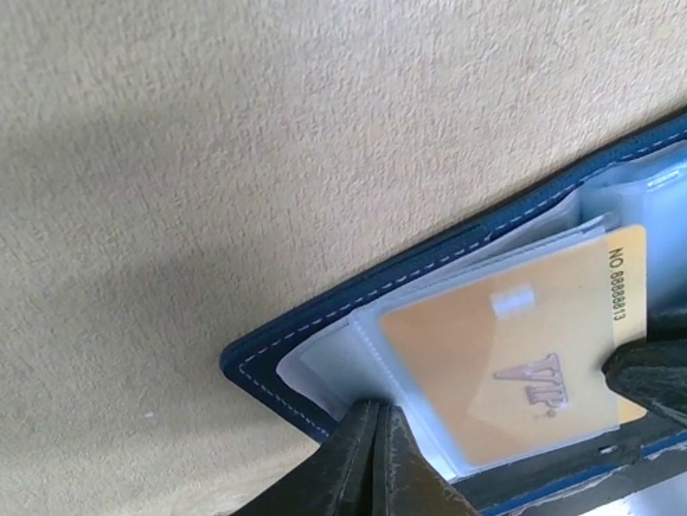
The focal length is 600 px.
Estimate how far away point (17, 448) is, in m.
0.115
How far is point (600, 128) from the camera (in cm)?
10.7
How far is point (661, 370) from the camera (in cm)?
13.5
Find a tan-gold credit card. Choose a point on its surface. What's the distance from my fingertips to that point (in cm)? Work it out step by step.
Where the fingertips would meet: at (376, 413), depth ~ 14.8 cm
Tan-gold credit card: at (504, 344), depth ~ 13.3 cm
Forward = object depth - fingertip depth = 13.3 - 14.8 = -1.5 cm
Right of the fingertips ~ 2.9 cm
Down from the fingertips ~ -1.8 cm
Total distance = sqrt(forward**2 + right**2 + down**2) = sqrt((-1.5)**2 + 2.9**2 + (-1.8)**2) = 3.7 cm
